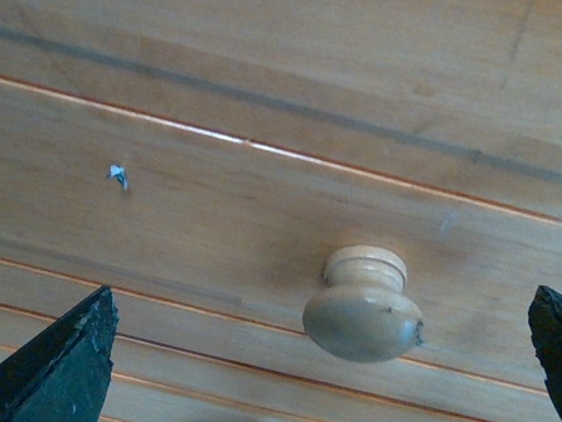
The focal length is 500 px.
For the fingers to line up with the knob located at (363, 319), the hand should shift 1 centimeter to the right.
